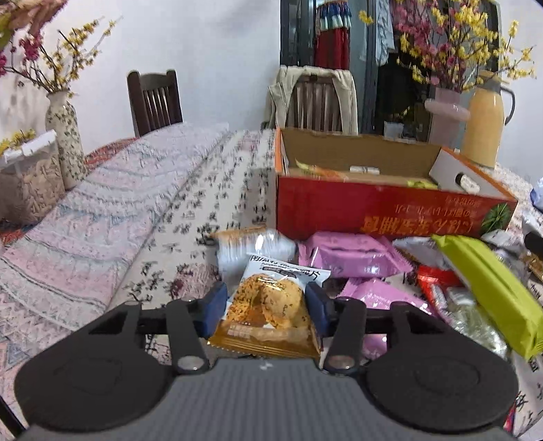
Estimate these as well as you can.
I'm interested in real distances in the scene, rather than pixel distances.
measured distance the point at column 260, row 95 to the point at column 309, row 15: 77.2 cm.
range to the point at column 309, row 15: 147.7 cm.
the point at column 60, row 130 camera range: 32.9 cm.
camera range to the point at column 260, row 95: 182.1 cm.
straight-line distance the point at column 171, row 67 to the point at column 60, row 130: 95.1 cm.
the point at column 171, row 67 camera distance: 105.7 cm.
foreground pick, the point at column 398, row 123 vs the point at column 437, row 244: The point at column 437, row 244.
